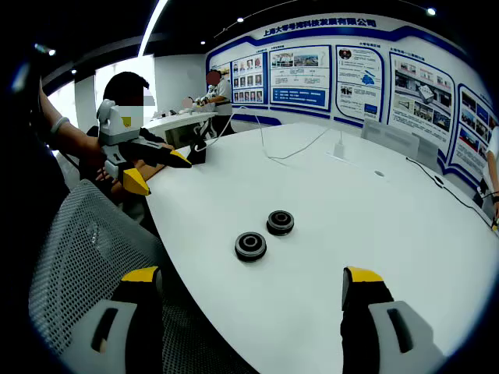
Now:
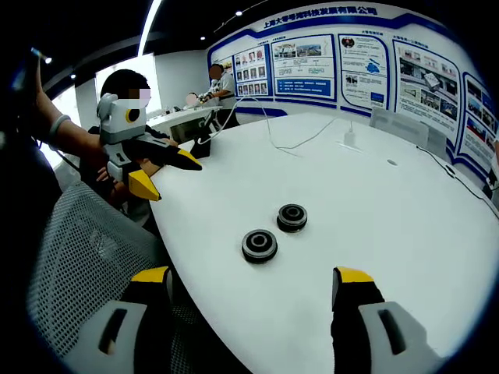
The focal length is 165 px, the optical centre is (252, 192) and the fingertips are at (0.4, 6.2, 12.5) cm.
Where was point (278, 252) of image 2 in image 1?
[267, 252]
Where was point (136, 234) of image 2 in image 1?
[135, 233]
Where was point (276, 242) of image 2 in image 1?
[265, 244]
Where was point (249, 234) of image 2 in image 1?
[242, 235]
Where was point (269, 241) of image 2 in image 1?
[259, 243]
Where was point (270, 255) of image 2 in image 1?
[260, 254]
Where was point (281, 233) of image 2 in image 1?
[269, 236]
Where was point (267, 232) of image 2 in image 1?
[258, 234]
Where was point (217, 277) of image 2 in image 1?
[212, 274]
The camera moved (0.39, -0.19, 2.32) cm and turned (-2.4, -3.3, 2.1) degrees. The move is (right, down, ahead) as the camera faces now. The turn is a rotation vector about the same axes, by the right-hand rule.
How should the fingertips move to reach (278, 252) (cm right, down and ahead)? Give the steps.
In image 1: (267, 252)
Lens distortion: small
With the camera's turn undone = (267, 252) rotated by (2.4, 3.3, -2.1) degrees = (278, 244)
Disparity in y = 244 − 252 = -8 px, too small to triangulate
Estimated depth ≈ 19.8 cm
Right of the camera ≈ 3.2 cm
Down from the camera ≈ 7.6 cm
From the fingertips = (right, down, depth) − fingertips = (3.2, 7.6, 19.8) − (0.4, 6.2, 12.5) = (2.8, 1.4, 7.3) cm
Is that point where the fingertips would close? no
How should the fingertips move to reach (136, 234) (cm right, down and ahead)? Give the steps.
In image 1: (135, 233)
Lens distortion: significant, but it mostly cancels in the depth
With the camera's turn undone = (135, 233) rotated by (2.4, 3.3, -2.1) degrees = (151, 228)
Disparity in x = 151 − 136 = 15 px
Pixels from centre = 151 − 252 = -101 px
Depth = (focal length × move right − pixels from centre × move ahead) ÷ disparity = (165 × 0.39 − (-101) × 2.32) ÷ 15 = (64.35 − (-234.32)) ÷ 15 = 298.67 ÷ 15 = 19.9 cm
Right of the camera ≈ -17.4 cm
Down from the camera ≈ 6.4 cm
From the fingertips = (right, down, depth) − fingertips = (-17.4, 6.4, 19.9) − (0.4, 6.2, 12.5) = (-17.8, 0.2, 7.4) cm
Is that point where the fingertips would close? no
